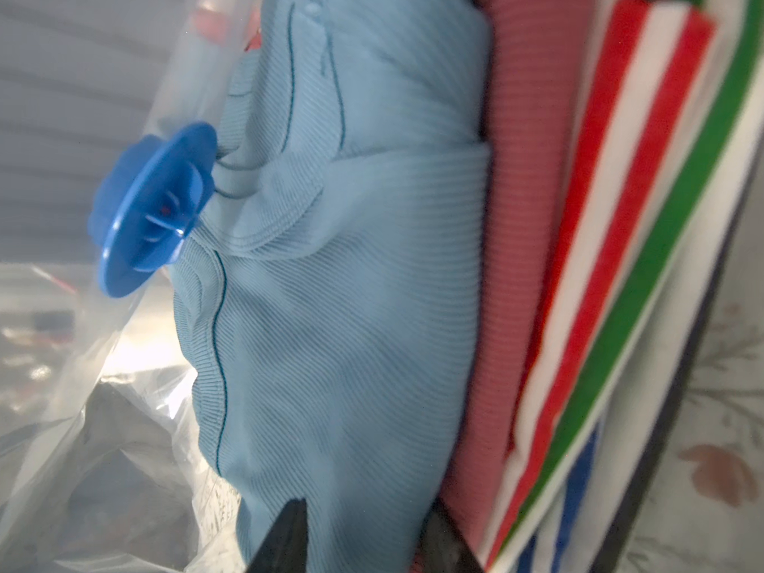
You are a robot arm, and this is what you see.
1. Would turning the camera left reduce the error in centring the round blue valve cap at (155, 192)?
Yes.
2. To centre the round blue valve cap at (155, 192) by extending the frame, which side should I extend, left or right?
Left.
